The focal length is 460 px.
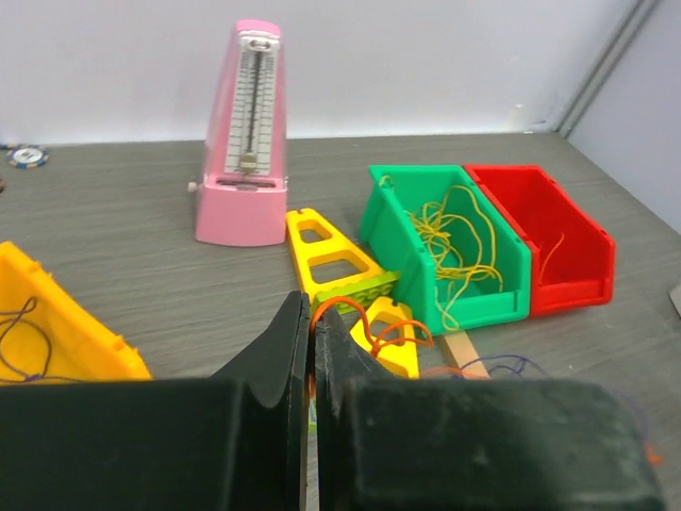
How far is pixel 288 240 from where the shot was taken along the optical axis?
0.49m

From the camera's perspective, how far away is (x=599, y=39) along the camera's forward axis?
0.78 m

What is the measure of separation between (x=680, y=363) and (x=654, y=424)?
0.352ft

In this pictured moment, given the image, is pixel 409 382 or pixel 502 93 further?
pixel 502 93

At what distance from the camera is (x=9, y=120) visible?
0.49m

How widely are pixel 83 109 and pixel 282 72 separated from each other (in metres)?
0.28

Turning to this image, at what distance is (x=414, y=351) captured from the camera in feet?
1.35

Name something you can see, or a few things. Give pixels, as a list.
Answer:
- orange cable [339, 300]

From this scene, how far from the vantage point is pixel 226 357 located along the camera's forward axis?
37.9cm

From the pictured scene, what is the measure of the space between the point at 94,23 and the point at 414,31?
39.6 cm

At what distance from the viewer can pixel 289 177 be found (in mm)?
573

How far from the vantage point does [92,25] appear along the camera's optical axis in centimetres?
46.4

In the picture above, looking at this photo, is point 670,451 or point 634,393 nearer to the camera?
point 670,451

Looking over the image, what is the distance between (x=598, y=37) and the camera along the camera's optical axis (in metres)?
0.78

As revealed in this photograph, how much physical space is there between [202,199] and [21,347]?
19.2cm

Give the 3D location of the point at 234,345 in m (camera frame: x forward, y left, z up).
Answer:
(0.389, 0.091, -0.077)

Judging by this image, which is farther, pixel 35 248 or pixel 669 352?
pixel 669 352

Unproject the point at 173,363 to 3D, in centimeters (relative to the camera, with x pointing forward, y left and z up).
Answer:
(36.3, 13.4, -8.7)
